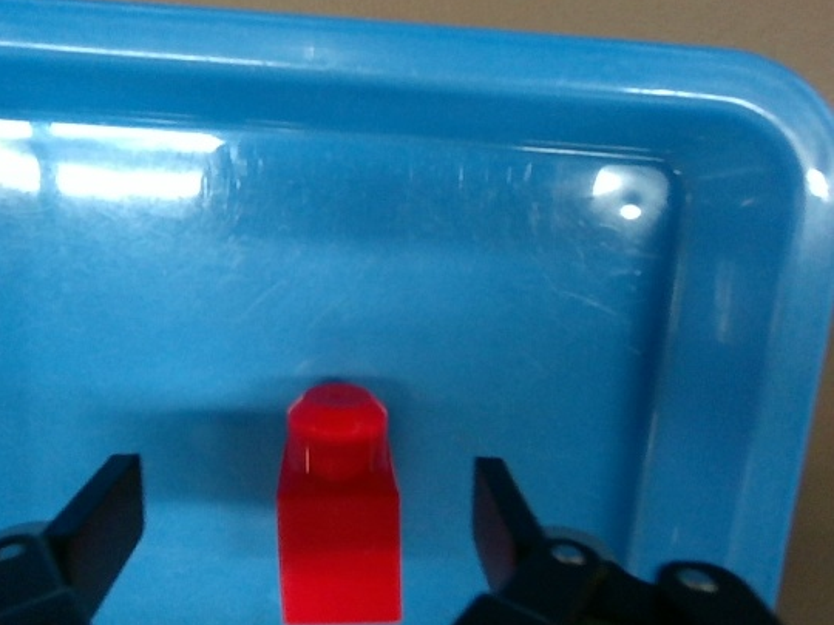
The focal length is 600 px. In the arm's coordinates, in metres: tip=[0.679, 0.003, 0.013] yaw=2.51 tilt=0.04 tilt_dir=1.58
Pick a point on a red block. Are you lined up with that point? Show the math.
Red block: pixel (342, 531)
Spot straight below the gripper: (307, 496)
Gap right in the image ≈ 0.009 m
Gap up in the image ≈ 0.001 m
Image right, in the arm's axes = (cos(yaw), sin(yaw)) = (cos(2.51), sin(2.51)) = (-0.807, 0.590)
Image up, in the arm's axes = (-sin(yaw), cos(yaw)) = (-0.590, -0.807)
Move = gap right · image right + gap up · image up = 0.009 · (-0.807, 0.590) + 0.001 · (-0.590, -0.807) = (-0.008, 0.005) m
Target = tip + move = (0.679, 0.003) + (-0.008, 0.005) = (0.671, 0.008) m
Length of the move = √((-0.008)² + 0.005²) = 0.009 m
Lined up (within 0.02 m)? 0.009 < 0.02, so yes
